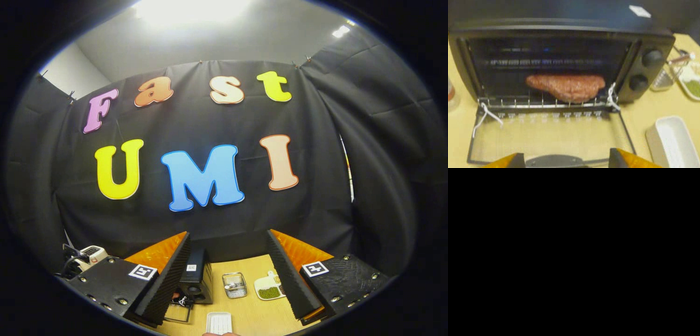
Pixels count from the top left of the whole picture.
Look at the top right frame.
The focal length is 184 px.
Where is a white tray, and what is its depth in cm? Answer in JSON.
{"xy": [674, 146], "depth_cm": 29.3}
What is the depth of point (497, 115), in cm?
32.3
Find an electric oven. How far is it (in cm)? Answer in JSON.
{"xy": [560, 60], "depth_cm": 27.6}
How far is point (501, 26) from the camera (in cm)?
22.7
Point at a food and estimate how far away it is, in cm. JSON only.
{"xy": [567, 86], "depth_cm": 29.5}
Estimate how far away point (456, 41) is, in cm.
22.4
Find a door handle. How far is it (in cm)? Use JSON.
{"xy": [556, 162], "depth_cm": 25.3}
